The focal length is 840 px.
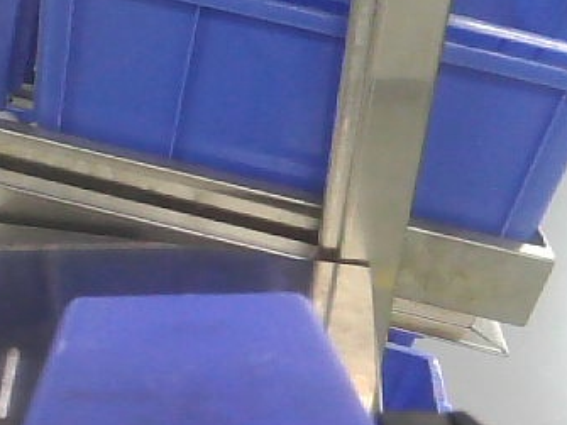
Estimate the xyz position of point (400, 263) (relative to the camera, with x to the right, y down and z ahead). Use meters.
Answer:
(0.094, 0.042, 0.693)

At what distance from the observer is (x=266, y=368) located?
101 mm

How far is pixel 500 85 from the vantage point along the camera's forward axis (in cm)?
71.0

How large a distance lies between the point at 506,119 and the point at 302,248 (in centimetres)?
19.9

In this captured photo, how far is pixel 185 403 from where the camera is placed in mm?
93

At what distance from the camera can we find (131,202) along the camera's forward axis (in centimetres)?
71.4

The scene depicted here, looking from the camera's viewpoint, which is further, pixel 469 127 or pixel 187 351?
pixel 469 127

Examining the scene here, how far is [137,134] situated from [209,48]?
0.330 feet

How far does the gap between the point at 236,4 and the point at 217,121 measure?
10.2cm

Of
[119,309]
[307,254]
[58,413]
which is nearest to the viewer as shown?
[58,413]

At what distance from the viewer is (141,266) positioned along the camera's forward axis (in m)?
0.649

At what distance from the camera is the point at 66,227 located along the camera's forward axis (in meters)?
0.701

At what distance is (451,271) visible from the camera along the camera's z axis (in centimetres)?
74.8

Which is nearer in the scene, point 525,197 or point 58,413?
point 58,413

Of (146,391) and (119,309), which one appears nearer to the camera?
(146,391)

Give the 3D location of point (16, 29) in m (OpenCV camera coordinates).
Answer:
(-0.241, -0.166, 0.747)

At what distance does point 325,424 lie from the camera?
0.090 metres

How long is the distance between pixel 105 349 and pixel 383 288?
0.605 m

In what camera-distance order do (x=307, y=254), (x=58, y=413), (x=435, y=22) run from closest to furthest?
1. (x=58, y=413)
2. (x=435, y=22)
3. (x=307, y=254)

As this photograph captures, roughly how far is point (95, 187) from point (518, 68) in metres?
0.361

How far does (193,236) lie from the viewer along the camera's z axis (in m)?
0.703

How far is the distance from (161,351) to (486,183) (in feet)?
2.200

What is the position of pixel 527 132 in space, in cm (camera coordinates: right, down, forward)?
(20.0, -6.5, 72.7)
